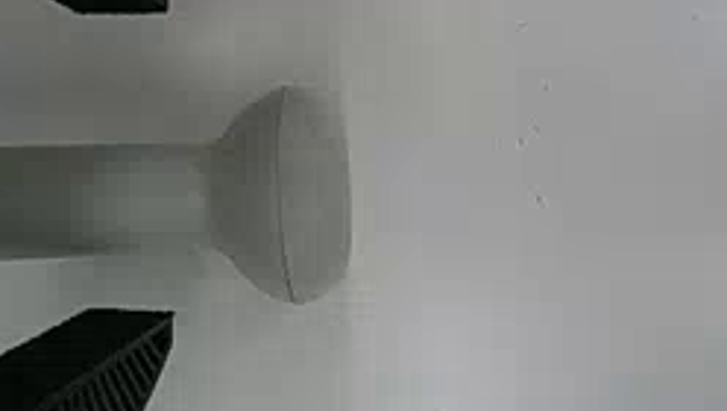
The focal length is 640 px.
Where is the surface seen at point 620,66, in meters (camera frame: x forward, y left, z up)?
(0.350, -0.146, 0.079)

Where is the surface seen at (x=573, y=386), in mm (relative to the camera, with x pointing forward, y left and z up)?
(321, -106, -90)

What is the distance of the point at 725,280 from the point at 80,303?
36.2 cm

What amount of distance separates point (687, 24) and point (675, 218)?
12.4cm

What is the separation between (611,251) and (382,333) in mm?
146

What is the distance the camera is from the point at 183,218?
18.6 centimetres

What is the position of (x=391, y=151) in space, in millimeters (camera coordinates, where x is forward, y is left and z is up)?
(275, -12, 24)

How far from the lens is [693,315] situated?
1.216ft

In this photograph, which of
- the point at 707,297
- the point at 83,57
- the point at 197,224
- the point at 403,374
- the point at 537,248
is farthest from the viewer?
the point at 707,297

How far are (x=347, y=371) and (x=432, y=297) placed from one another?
4.9 cm

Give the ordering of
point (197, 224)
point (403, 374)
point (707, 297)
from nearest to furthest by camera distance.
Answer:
point (197, 224) → point (403, 374) → point (707, 297)

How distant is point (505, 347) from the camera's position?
30.1 cm

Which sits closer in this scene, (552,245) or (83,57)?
(83,57)

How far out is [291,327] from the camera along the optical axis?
0.822ft

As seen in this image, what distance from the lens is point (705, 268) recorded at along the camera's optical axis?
0.379 metres

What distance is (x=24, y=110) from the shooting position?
20.9cm

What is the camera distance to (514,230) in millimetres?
306

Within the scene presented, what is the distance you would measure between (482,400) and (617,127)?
16.7 centimetres

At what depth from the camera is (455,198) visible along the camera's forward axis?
29.0cm

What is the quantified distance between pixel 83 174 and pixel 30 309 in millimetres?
56

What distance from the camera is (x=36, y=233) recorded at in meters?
0.184

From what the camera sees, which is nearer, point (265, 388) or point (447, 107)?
point (265, 388)
